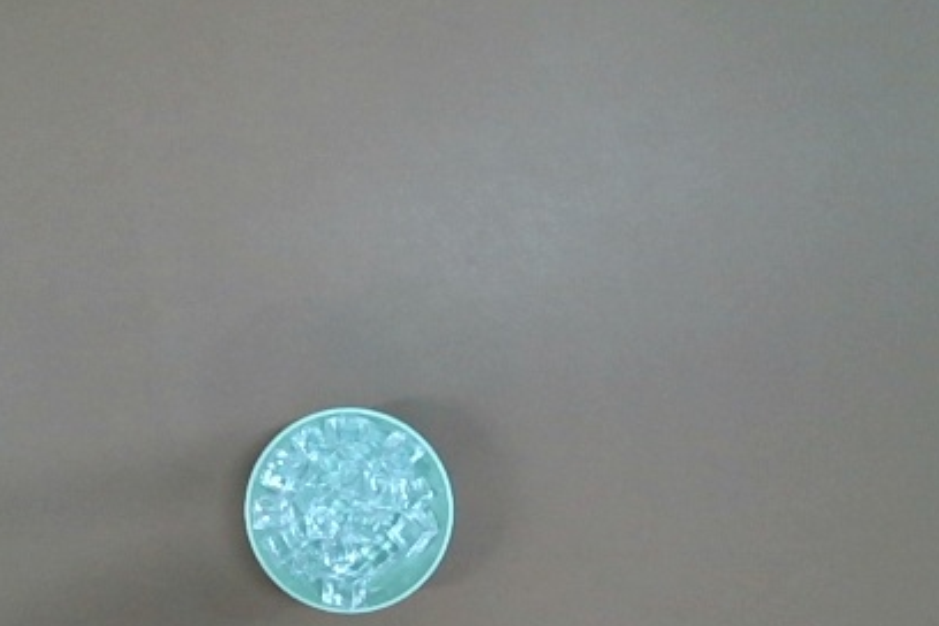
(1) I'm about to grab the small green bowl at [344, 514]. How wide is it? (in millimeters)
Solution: Approximately 136 millimeters.
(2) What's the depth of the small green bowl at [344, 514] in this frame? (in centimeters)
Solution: Approximately 59.6 centimeters.
